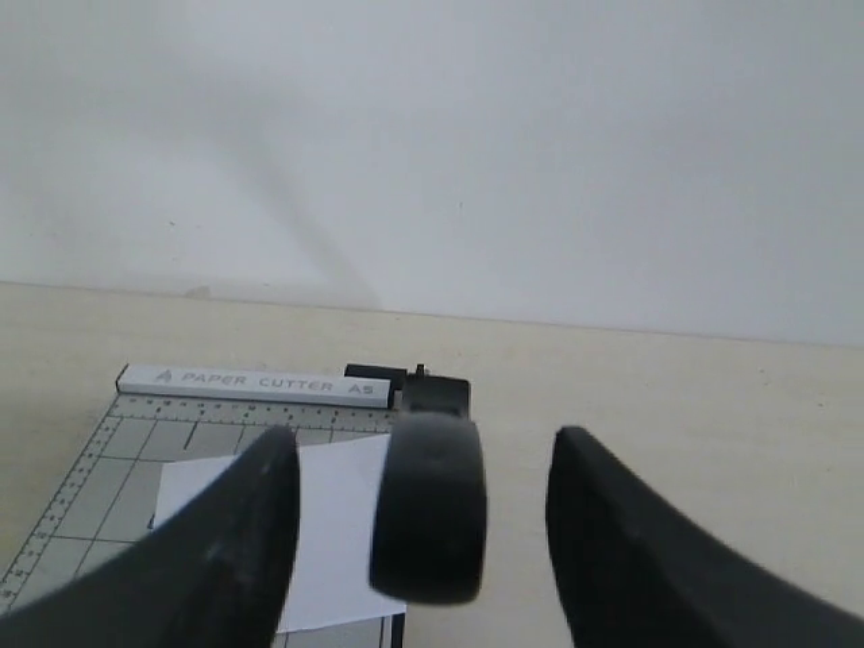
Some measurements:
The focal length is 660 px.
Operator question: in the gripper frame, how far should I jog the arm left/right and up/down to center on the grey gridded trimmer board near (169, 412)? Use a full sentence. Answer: The gripper should go 14.9 cm to the left and 12.7 cm down.
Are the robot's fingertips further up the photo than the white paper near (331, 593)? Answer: Yes.
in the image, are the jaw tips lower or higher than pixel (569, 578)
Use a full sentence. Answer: The jaw tips are higher in the image.
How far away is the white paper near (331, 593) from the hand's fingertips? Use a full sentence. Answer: The straight-line distance between the gripper tips and the white paper is 20.8 cm.
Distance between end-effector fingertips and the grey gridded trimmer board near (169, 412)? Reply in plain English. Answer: Distance from the fingertips to the grey gridded trimmer board: 31.2 cm.
